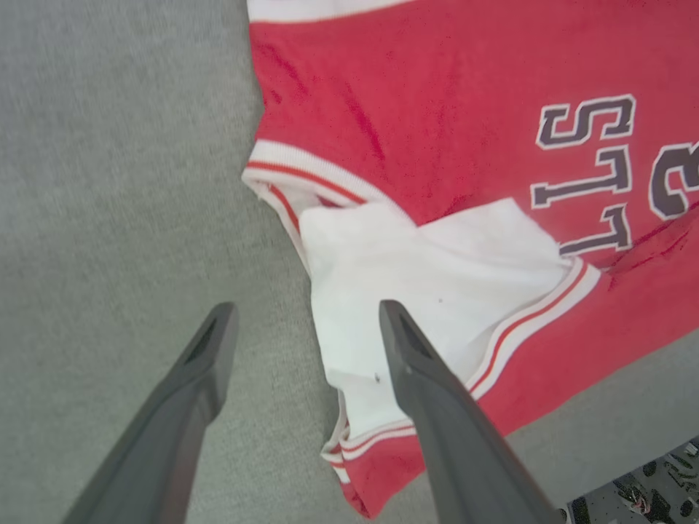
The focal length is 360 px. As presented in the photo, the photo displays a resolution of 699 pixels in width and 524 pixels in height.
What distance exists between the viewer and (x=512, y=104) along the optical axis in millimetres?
189

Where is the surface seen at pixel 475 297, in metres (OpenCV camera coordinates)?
(0.061, 0.017, 0.183)

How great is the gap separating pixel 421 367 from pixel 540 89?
180 millimetres

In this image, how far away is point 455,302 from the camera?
181 millimetres

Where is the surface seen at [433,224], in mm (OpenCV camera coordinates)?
(40, -18, 176)

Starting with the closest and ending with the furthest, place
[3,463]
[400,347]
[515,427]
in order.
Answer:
[400,347] → [3,463] → [515,427]

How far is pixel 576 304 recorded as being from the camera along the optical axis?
7.66 inches

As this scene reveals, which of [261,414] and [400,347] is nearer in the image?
[400,347]

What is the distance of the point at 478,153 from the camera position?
186 mm

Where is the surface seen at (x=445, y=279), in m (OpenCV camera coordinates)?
(0.046, 0.008, 0.177)

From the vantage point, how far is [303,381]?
177mm

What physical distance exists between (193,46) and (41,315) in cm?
14.4

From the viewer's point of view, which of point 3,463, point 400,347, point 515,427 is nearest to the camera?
point 400,347

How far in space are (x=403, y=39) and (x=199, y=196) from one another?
12.7 cm

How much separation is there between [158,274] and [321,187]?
85mm

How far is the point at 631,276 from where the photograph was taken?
0.686 feet

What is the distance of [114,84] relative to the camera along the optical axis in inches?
5.98

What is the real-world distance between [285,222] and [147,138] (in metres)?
0.07

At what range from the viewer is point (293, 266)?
0.558 feet

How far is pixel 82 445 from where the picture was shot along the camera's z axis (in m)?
0.15

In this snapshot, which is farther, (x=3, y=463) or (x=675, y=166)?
(x=675, y=166)

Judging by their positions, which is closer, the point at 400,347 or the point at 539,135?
the point at 400,347
